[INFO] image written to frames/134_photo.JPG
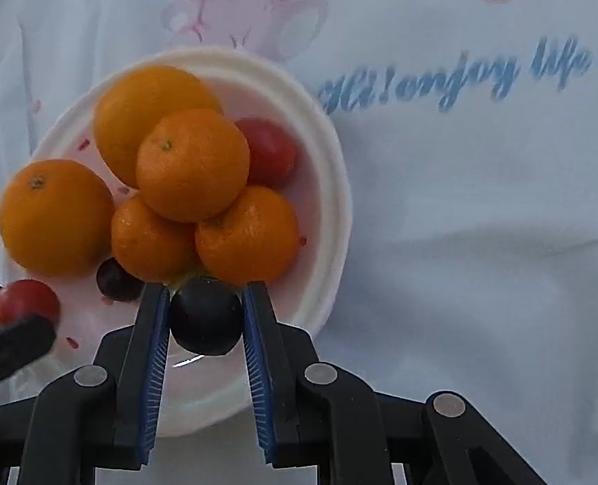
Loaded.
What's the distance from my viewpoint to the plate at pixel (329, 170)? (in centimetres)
It's 16.9 cm away.
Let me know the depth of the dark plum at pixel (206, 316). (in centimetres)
It's 11.6 cm away.
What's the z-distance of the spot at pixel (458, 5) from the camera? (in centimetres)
Depth: 17.0 cm.
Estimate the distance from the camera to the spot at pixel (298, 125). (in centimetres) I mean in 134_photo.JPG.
It's 18.0 cm away.
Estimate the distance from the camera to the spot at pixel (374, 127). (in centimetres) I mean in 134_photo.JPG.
18.0 cm or so.
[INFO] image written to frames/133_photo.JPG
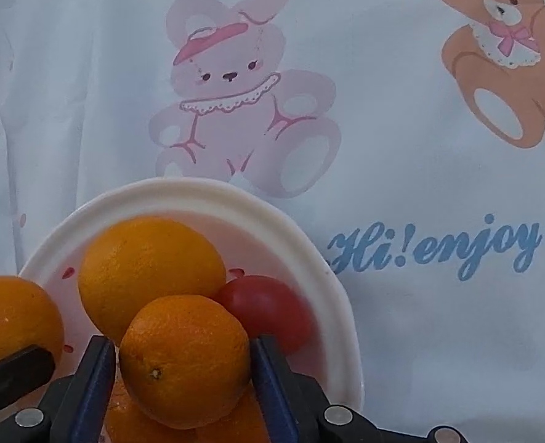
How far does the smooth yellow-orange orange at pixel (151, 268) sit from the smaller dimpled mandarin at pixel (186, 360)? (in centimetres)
Somewhere around 4.4 cm.
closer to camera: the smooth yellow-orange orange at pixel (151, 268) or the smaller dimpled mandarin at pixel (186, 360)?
It looks like the smaller dimpled mandarin is nearer.
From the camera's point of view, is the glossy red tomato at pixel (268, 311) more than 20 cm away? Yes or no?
no
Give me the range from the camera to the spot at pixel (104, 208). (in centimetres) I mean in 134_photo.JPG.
About 19.4 cm from the camera.
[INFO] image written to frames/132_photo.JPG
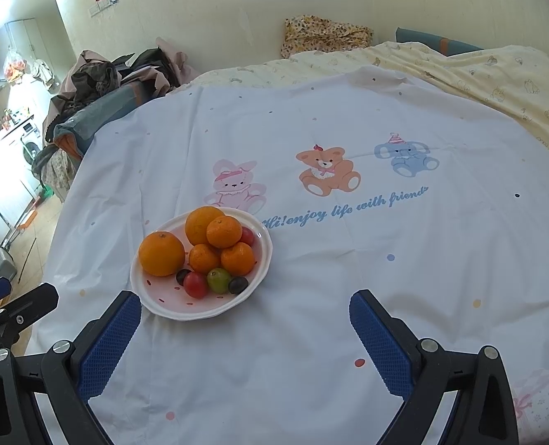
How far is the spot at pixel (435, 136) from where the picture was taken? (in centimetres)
That's 45.1 cm.
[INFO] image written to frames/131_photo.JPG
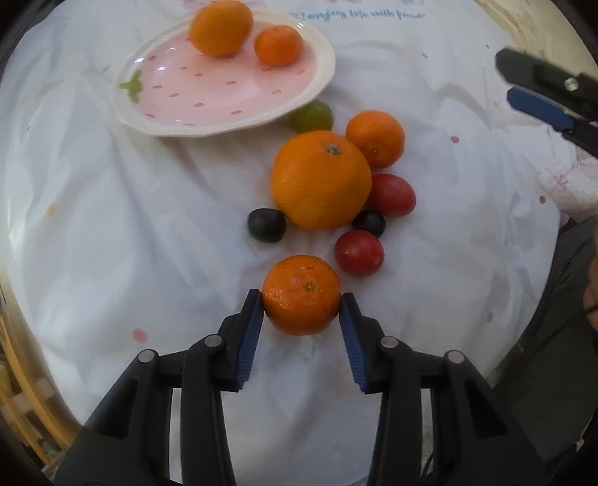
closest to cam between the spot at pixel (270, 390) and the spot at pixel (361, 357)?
The nearer one is the spot at pixel (361, 357).
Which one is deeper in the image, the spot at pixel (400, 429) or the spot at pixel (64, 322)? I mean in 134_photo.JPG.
The spot at pixel (64, 322), it's more distant.
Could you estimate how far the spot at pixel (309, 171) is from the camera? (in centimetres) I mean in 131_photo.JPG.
I'd estimate 11.8 cm.
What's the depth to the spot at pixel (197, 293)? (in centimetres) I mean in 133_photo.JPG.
Its depth is about 13.9 cm.
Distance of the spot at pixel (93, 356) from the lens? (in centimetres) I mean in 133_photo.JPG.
Looks like 9.1 cm.
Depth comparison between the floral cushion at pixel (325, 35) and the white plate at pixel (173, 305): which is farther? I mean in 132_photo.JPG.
The floral cushion, it's more distant.
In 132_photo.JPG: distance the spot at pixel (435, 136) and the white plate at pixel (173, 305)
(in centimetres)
Estimated: 58.3 cm.
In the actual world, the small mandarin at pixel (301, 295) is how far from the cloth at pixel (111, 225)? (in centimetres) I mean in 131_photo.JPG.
It's about 13.2 cm.
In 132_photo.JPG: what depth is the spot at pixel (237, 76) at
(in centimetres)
Roughly 88.3 cm.
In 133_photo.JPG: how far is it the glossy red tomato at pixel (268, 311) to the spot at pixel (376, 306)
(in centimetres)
I'd say 4.5 cm.
